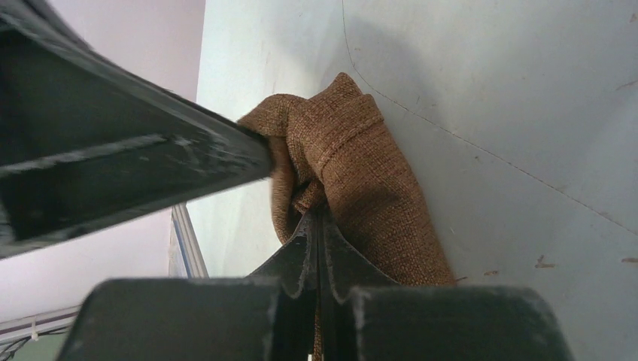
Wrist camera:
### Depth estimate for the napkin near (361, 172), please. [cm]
10.9 cm

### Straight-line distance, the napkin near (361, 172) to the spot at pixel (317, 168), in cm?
1.7 cm

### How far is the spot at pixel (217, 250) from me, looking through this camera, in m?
0.340 m

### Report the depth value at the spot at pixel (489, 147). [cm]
9.3 cm

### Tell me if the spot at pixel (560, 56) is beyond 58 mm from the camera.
yes

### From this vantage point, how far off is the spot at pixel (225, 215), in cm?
31.2 cm

